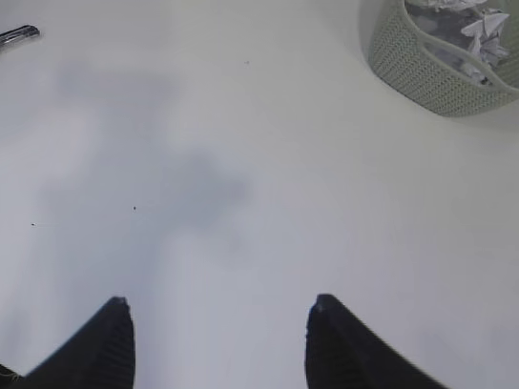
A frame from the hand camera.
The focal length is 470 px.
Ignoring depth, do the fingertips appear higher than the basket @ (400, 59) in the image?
No
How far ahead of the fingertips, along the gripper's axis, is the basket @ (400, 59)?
About 341 millimetres
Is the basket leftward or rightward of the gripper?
Right
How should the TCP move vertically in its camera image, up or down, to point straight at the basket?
Up
